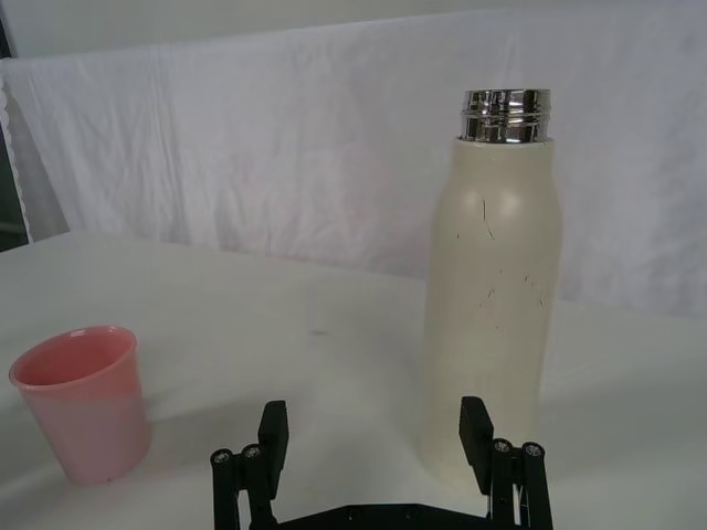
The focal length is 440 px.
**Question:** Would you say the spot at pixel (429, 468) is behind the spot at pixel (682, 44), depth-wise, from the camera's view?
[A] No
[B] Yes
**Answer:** A

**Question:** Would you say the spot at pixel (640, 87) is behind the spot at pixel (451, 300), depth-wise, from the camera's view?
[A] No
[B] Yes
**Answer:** B

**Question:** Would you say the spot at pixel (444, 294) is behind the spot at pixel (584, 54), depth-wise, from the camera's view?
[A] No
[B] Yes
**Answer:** A

